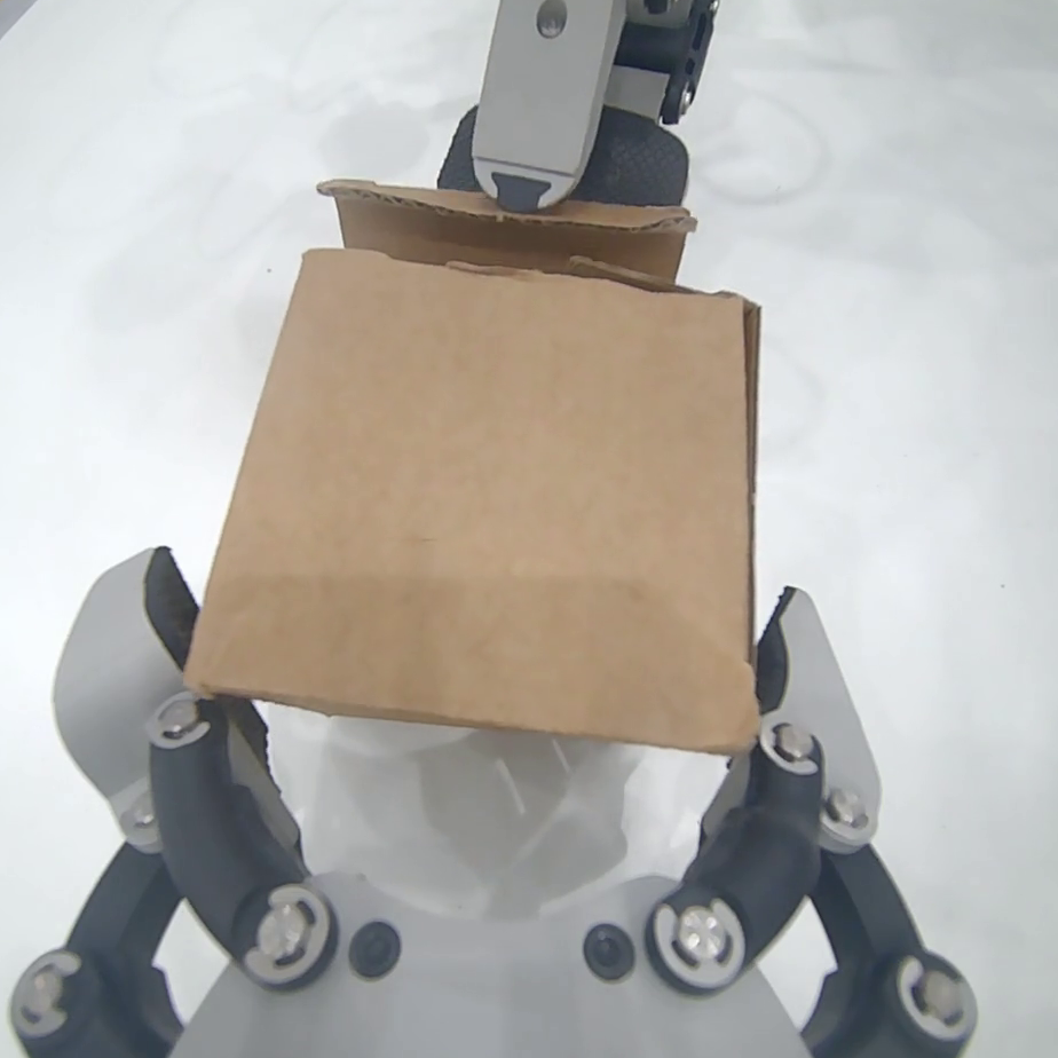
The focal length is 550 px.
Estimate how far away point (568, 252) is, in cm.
10.3
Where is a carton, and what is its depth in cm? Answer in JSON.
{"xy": [498, 499], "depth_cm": 8.4}
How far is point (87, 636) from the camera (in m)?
0.086
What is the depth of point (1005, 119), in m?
0.237
